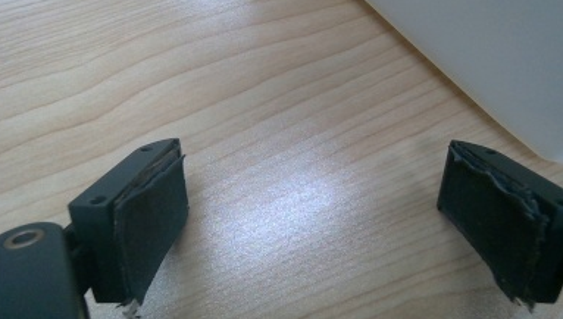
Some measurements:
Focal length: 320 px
Query: Guess how far the spot at pixel x=369, y=102 is from the lens.
Result: 4.7 inches
Query: Looking at this photo, what's the depth of the spot at pixel x=302, y=8?
Result: 5.5 inches
Query: Depth reading at the spot at pixel x=504, y=277?
Result: 2.6 inches
